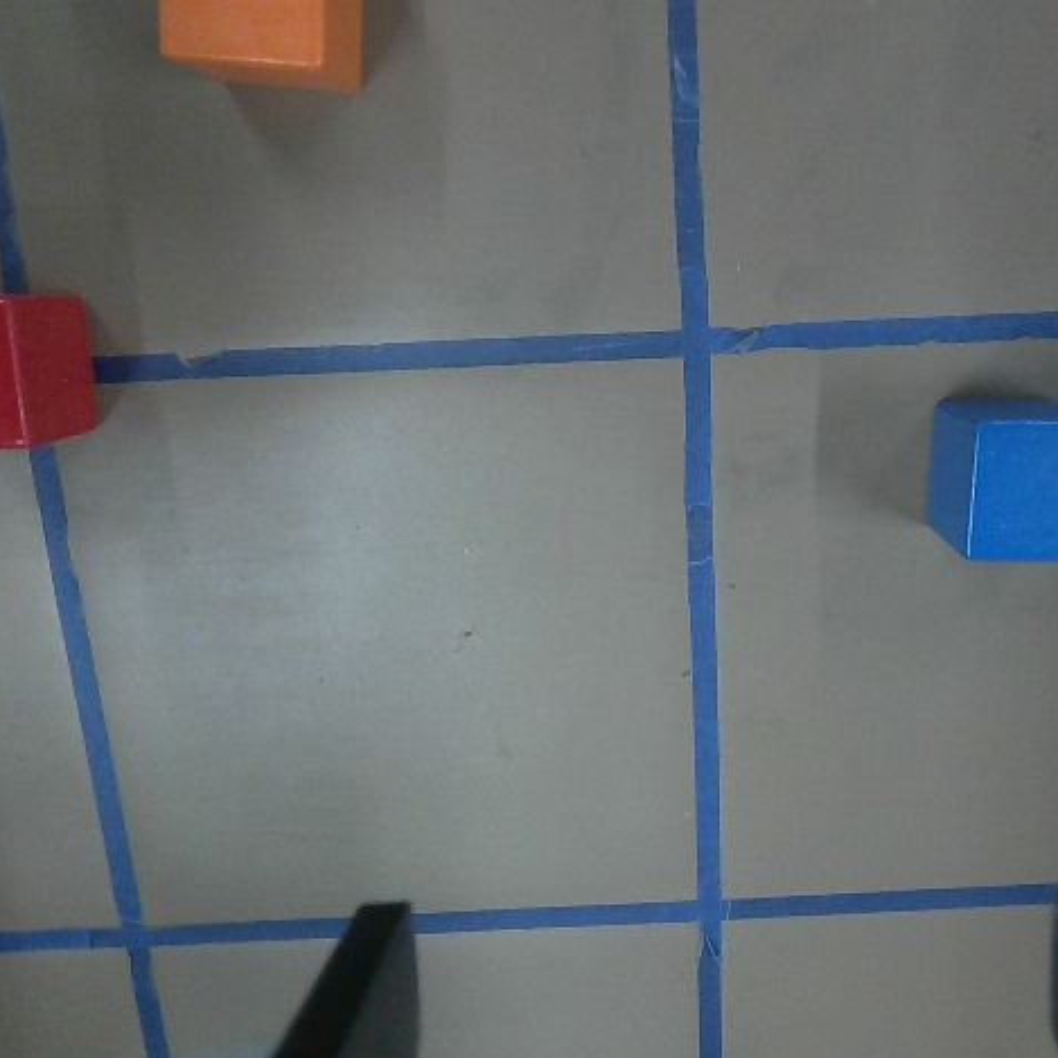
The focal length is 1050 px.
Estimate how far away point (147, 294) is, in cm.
37.9
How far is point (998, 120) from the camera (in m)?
0.369
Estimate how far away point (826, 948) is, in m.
0.454
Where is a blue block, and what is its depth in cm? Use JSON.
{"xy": [1023, 468], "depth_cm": 35.0}
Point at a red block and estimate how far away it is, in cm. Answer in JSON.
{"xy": [5, 359], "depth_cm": 33.6}
